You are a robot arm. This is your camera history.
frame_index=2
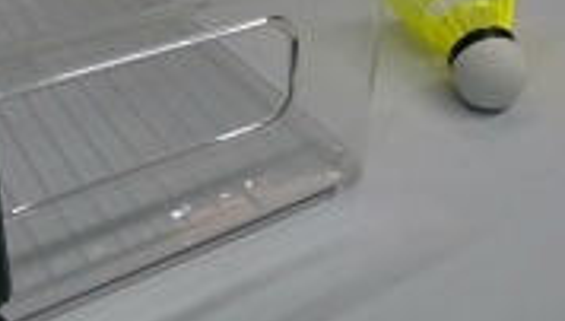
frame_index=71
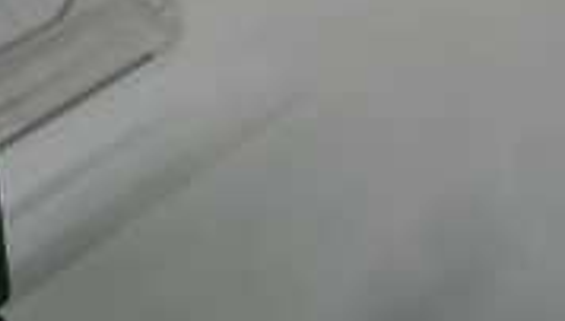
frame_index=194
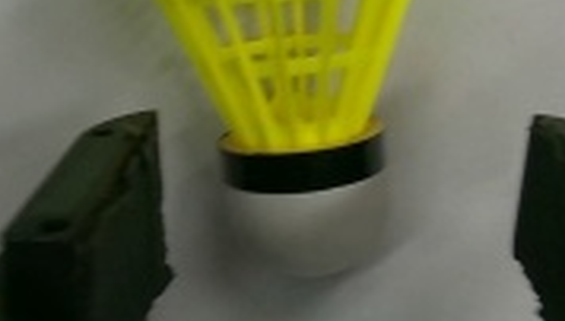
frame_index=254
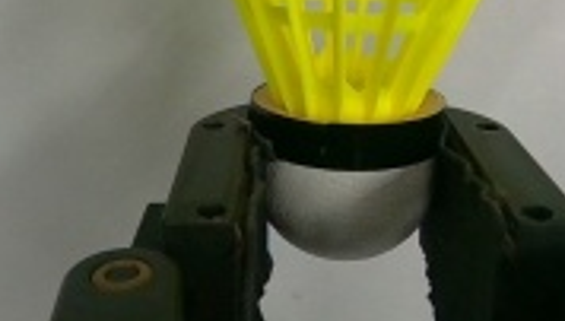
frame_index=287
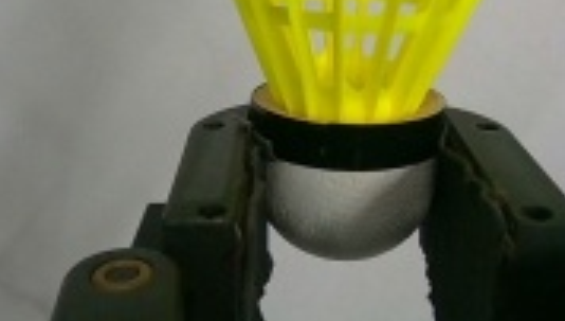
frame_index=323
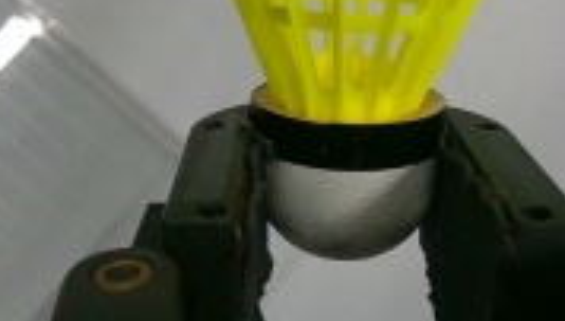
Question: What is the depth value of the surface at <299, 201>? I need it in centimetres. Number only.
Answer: 9.2

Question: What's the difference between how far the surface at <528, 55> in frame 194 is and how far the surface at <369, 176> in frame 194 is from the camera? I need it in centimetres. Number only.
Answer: 2.7

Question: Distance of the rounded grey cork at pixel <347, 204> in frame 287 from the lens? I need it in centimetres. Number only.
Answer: 8.8

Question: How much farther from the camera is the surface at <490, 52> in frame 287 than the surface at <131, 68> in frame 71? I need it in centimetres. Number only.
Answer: 3.6

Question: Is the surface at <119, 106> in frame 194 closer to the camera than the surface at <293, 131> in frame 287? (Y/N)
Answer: N

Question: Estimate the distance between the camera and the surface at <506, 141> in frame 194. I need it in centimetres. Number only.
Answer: 13.0

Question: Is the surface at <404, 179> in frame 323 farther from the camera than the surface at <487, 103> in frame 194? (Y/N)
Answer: N

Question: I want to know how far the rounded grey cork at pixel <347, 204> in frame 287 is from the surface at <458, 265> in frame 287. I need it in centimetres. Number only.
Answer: 1.6

